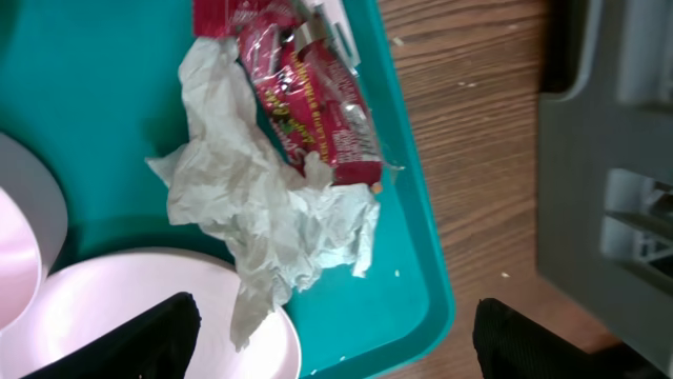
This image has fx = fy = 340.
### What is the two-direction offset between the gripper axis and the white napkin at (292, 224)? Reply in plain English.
To center the white napkin at (292, 224) on the tool axis, the gripper moves 23 mm left and 24 mm down.

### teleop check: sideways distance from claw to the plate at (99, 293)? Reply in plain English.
From here, 153 mm left.

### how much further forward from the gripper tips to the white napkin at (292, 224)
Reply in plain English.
84 mm.

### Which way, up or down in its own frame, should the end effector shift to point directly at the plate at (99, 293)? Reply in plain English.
In the gripper's frame, pointing straight at the plate at (99, 293) requires the gripper to move down.

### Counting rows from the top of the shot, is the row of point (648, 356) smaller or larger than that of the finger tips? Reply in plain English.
The row number is larger for point (648, 356).

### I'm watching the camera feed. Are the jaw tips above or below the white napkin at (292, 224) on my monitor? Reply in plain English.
The jaw tips appear below the white napkin at (292, 224) in the 2D image.

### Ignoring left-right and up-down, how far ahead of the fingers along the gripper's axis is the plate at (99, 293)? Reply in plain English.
Something like 96 mm.

